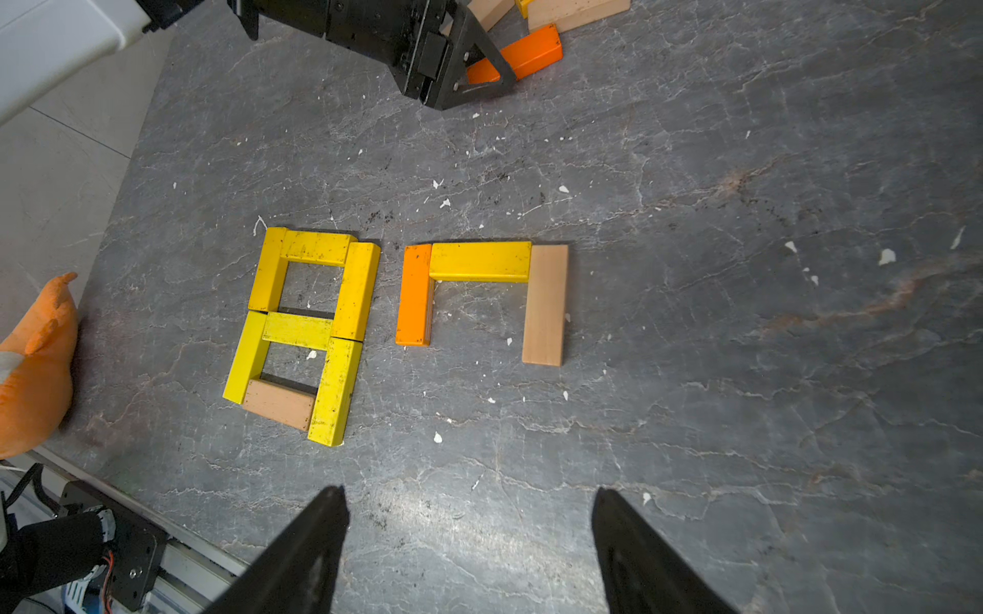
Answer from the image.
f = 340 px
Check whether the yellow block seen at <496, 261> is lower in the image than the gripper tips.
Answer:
no
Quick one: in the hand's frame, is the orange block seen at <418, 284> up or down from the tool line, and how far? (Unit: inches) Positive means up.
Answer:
-1.3
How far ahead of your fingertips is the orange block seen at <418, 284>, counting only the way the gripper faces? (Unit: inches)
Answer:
8.8
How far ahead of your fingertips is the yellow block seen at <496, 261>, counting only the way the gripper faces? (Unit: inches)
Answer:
8.4
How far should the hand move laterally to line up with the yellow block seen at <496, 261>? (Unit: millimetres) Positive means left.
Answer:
-17
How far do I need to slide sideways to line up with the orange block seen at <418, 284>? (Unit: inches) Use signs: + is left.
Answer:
2.1
